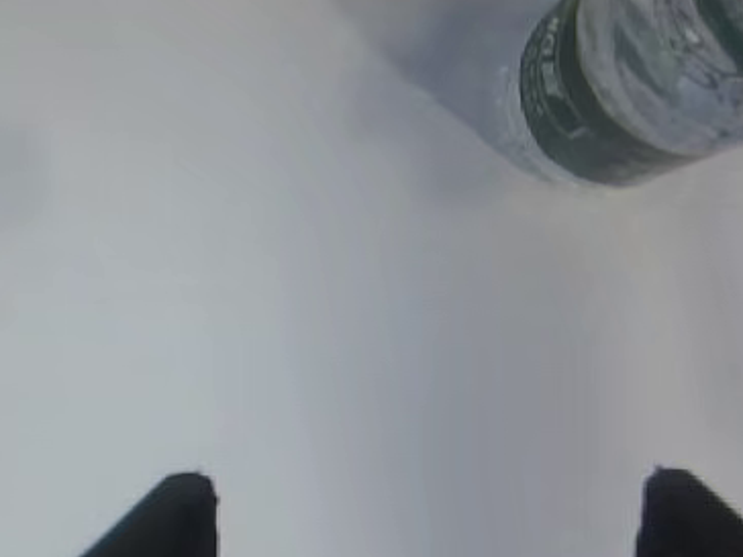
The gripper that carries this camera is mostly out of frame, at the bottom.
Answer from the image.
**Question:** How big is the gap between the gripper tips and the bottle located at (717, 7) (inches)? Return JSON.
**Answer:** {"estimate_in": 4.9}

